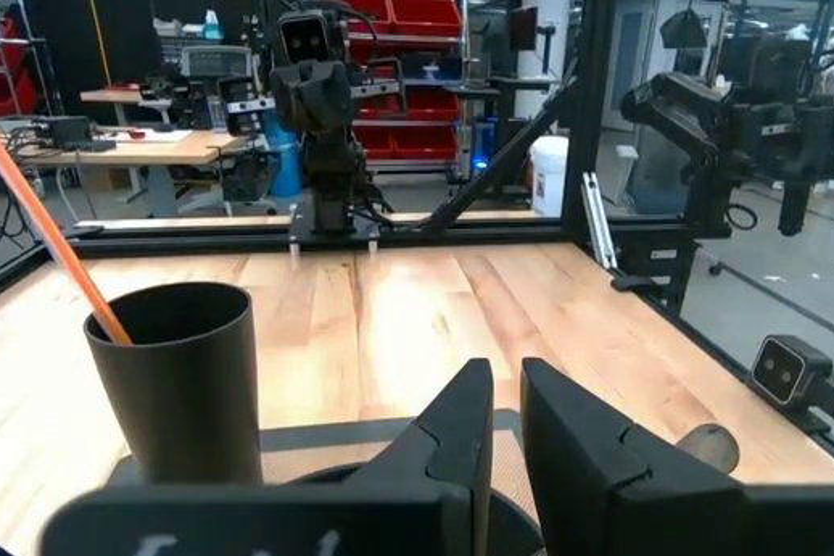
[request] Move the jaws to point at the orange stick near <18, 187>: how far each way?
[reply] 0.205m left and 0.022m up
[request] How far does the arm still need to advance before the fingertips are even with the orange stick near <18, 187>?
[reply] 0.132m
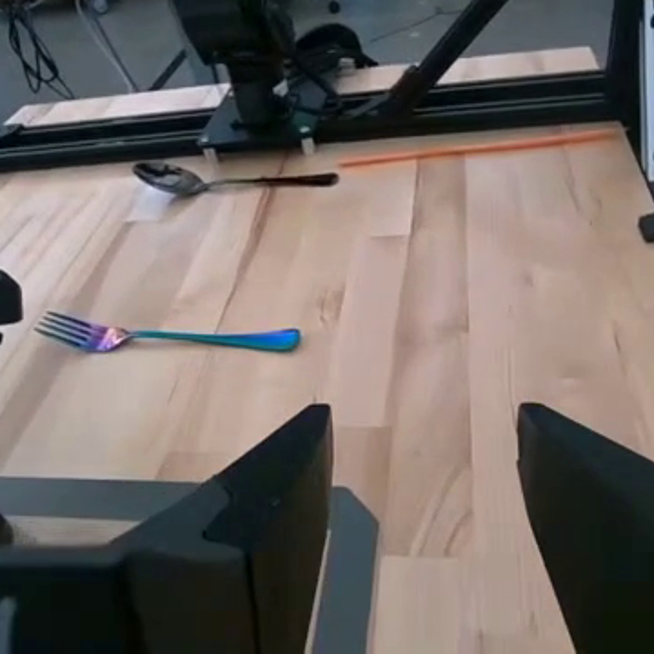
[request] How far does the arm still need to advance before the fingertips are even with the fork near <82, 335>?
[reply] 0.320m
